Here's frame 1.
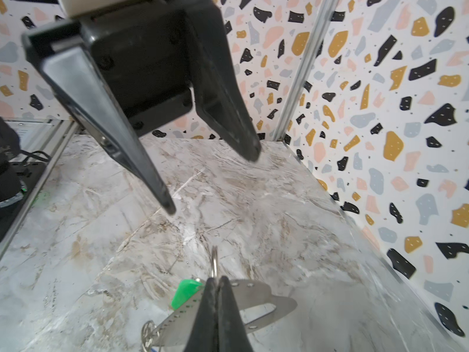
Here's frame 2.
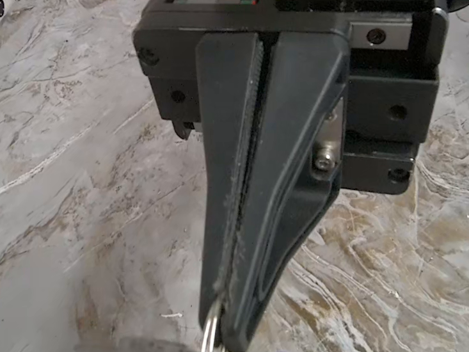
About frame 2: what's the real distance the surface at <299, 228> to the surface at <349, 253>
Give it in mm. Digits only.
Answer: 245
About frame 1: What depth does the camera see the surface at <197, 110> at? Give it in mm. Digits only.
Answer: 145
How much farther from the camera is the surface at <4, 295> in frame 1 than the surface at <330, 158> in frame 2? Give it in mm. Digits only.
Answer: 102
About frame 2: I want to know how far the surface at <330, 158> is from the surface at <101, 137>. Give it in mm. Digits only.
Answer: 402
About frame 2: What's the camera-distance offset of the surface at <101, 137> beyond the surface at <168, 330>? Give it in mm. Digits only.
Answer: 135
